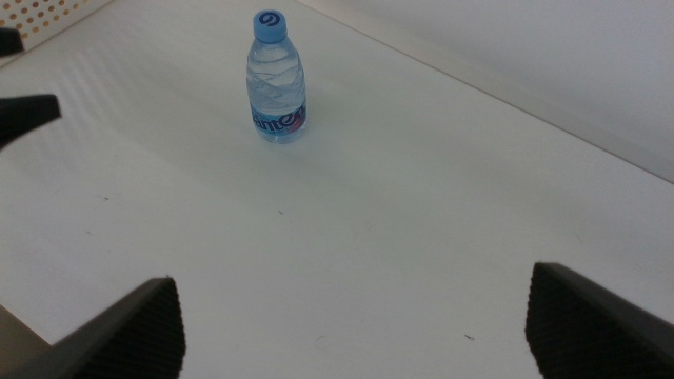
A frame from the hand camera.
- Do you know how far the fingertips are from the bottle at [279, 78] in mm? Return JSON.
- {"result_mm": 423}
